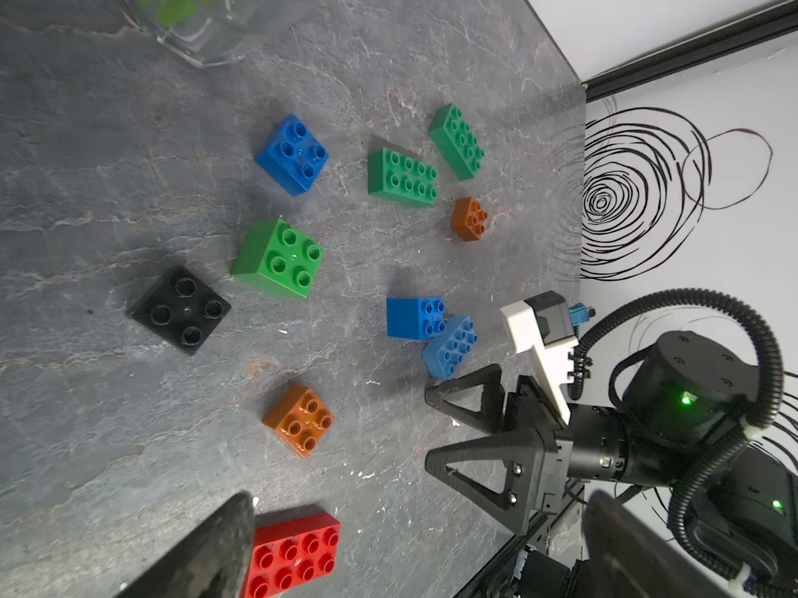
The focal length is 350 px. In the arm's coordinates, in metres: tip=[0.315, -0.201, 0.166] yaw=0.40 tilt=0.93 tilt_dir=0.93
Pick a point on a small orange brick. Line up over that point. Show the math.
Small orange brick: pixel (301, 420)
Where the gripper would land: (207, 395)
Gap right in the picture ≈ 0.048 m
Gap up in the picture ≈ -0.021 m
Picture right, in the arm's axes = (cos(yaw), sin(yaw)) = (cos(0.40), sin(0.40)) = (0.921, 0.389)
Picture up, in the arm's axes = (-sin(yaw), cos(yaw)) = (-0.389, 0.921)
Move = gap right × picture right + gap up × picture up = 0.048 × (0.921, 0.389) + (-0.021) × (-0.389, 0.921) = (0.052, -0.001) m
New position = tip + move = (0.315, -0.201) + (0.052, -0.001) = (0.367, -0.202) m
Length of the move = √(0.052² + (-0.001)²) = 0.052 m
Lined up before the move (within 0.02 m)? 0.052 ≥ 0.02, so no
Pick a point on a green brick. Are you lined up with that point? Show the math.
Green brick: pixel (277, 264)
Where the gripper would land: (207, 395)
Gap right in the picture ≈ 0.023 m
Gap up in the picture ≈ 0.070 m
Picture right, in the arm's axes = (cos(yaw), sin(yaw)) = (cos(0.40), sin(0.40)) = (0.921, 0.389)
Picture up, in the arm's axes = (-sin(yaw), cos(yaw)) = (-0.389, 0.921)
Move = gap right × picture right + gap up × picture up = 0.023 × (0.921, 0.389) + 0.070 × (-0.389, 0.921) = (-0.006, 0.073) m
New position = tip + move = (0.315, -0.201) + (-0.006, 0.073) = (0.309, -0.128) m
Length of the move = √((-0.006)² + 0.073²) = 0.073 m
Lined up (within 0.02 m)? 0.073 ≥ 0.02, so no
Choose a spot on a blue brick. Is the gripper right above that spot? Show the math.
Blue brick: pixel (294, 157)
Where the gripper would land: (207, 395)
Gap right in the picture ≈ 0.045 m
Gap up in the picture ≈ 0.135 m
Picture right, in the arm's axes = (cos(yaw), sin(yaw)) = (cos(0.40), sin(0.40)) = (0.921, 0.389)
Picture up, in the arm's axes = (-sin(yaw), cos(yaw)) = (-0.389, 0.921)
Move = gap right × picture right + gap up × picture up = 0.045 × (0.921, 0.389) + 0.135 × (-0.389, 0.921) = (-0.011, 0.142) m
New position = tip + move = (0.315, -0.201) + (-0.011, 0.142) = (0.304, -0.059) m
Length of the move = √((-0.011)² + 0.142²) = 0.142 m
Lined up (within 0.02 m)? 0.142 ≥ 0.02, so no
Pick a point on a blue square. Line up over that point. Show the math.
Blue square: pixel (414, 317)
Where the gripper would land: (207, 395)
Gap right in the picture ≈ 0.141 m
Gap up in the picture ≈ 0.037 m
Picture right, in the arm's axes = (cos(yaw), sin(yaw)) = (cos(0.40), sin(0.40)) = (0.921, 0.389)
Picture up, in the arm's axes = (-sin(yaw), cos(yaw)) = (-0.389, 0.921)
Move = gap right × picture right + gap up × picture up = 0.141 × (0.921, 0.389) + 0.037 × (-0.389, 0.921) = (0.115, 0.089) m
New position = tip + move = (0.315, -0.201) + (0.115, 0.089) = (0.430, -0.112) m
Length of the move = √(0.115² + 0.089²) = 0.145 m
Lined up before the move (within 0.02 m)? 0.145 ≥ 0.02, so no
